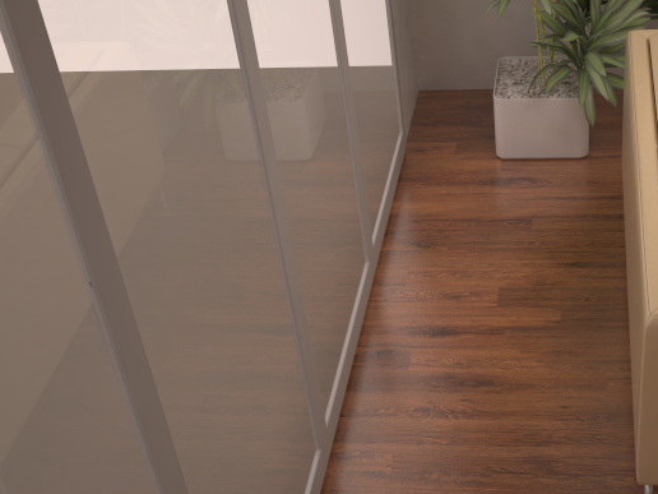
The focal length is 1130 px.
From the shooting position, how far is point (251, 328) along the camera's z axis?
2.88 m

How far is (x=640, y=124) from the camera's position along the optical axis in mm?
3672

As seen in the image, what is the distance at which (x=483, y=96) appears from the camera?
18.6 feet

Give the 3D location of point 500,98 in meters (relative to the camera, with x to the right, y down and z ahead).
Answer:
(0.76, -0.65, 4.97)

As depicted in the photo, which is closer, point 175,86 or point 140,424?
point 140,424

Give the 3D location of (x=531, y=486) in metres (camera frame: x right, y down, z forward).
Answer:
(0.64, 0.76, 3.49)

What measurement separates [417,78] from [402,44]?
19.5 inches

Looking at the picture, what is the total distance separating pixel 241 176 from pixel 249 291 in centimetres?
29

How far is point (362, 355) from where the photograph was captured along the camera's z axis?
4.13 metres

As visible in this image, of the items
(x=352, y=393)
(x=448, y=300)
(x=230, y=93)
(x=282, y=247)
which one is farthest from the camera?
(x=448, y=300)

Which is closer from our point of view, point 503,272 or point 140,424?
point 140,424

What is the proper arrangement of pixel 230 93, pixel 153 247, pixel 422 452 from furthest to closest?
pixel 422 452 → pixel 230 93 → pixel 153 247

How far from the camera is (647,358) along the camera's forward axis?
2.93 m

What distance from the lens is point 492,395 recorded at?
3859mm

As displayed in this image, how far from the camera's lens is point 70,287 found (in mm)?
1896

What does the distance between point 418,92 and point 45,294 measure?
4.17 m

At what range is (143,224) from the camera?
2201 mm

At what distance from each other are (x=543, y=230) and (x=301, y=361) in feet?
5.41

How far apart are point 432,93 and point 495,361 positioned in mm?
2121

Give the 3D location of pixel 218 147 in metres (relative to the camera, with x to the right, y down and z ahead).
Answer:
(-0.25, -0.23, 2.64)

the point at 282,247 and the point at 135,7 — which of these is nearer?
the point at 135,7

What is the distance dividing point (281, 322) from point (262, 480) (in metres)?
0.45

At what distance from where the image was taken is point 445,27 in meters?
5.58
